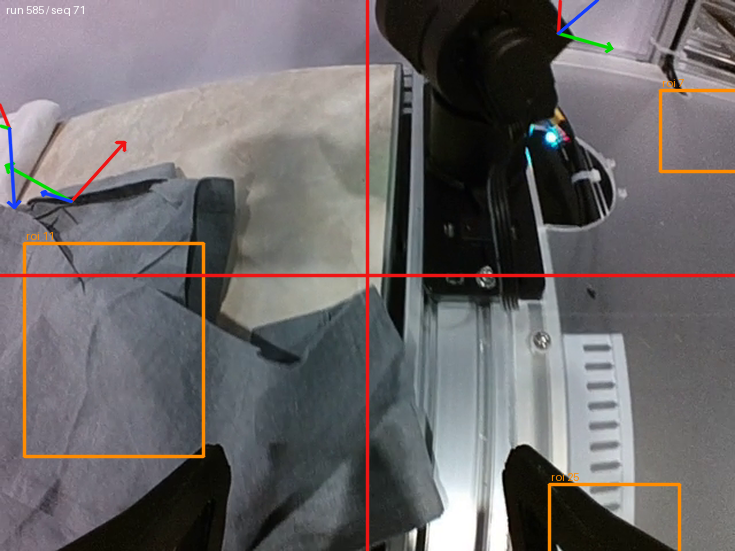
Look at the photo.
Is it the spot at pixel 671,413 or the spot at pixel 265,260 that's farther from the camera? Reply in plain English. The spot at pixel 265,260, I'd say.
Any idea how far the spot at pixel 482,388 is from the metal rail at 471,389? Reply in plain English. Roughly 0.2 inches in a straight line.
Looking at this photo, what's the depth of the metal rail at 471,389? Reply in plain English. 7.3 inches, roughly.
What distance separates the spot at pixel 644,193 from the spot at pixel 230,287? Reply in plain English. 11.6 inches or so.
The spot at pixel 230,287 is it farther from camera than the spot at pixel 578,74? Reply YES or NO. NO
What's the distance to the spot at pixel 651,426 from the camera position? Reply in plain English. The depth is 6.2 inches.
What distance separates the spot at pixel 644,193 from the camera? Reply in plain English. That's 9.1 inches.
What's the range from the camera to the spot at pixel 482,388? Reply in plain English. It's roughly 7.3 inches from the lens.
